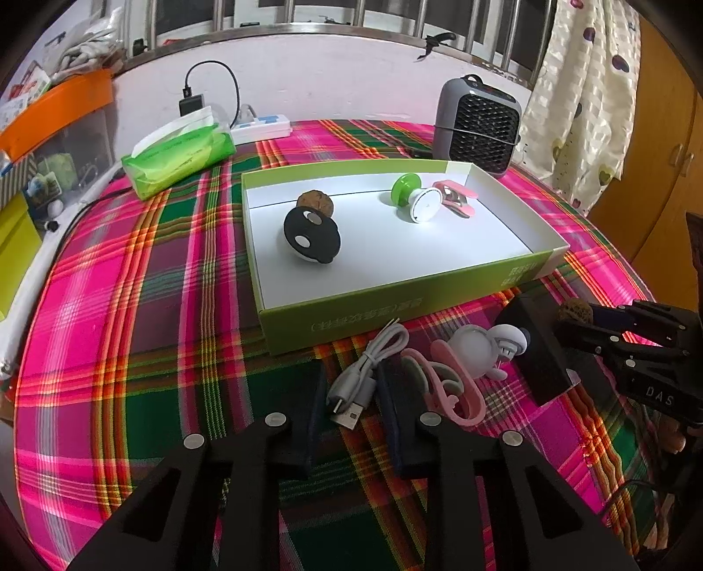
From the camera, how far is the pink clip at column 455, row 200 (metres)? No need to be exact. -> 0.23 m.
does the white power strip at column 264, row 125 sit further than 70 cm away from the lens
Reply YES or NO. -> NO.
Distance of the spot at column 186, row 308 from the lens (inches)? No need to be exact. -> 6 in.
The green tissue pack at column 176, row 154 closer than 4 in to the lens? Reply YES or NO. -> NO.
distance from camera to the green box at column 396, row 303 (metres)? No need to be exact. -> 0.13 m.
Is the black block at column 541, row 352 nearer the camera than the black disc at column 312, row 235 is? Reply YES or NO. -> YES.
